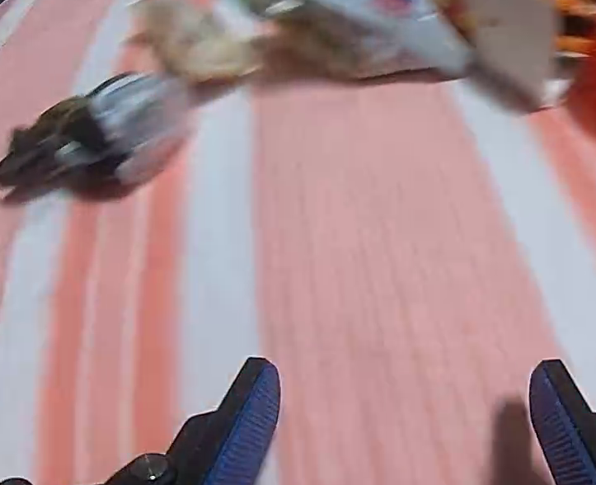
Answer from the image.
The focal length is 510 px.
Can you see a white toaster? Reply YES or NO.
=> NO
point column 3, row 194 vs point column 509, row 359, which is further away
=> Point column 3, row 194
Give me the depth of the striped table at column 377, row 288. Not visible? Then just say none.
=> Around 15.7 centimeters
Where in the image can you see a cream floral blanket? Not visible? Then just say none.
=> none
